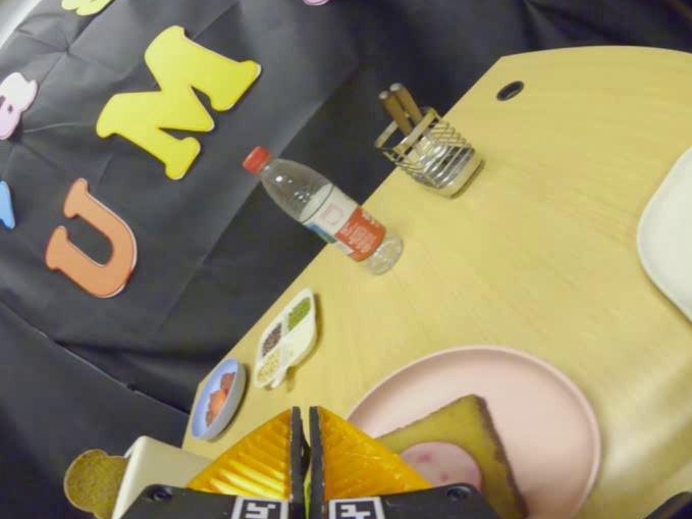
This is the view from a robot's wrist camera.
How far into the scene is the smooth pink round plate located at (555, 422), counting from the camera? (in m) Leave out the unit.
0.137
What's the depth of the light wooden table located at (524, 259) in this frame? (in m) Leave out the unit.
0.254
Is the surface at (63, 168) farther from the camera than the pale toaster located at (157, 473)? (Y/N)
Y
How far is the surface at (401, 407) located from the pale toaster located at (157, 473)? (in m) Leave out the unit.
0.229
Estimate the distance that separates the surface at (188, 437) and the smooth pink round plate located at (555, 422). (in m) Leave out the unit.
0.818
Guess how far the surface at (562, 303) is from the lens. (in m) Leave out the unit.
0.198
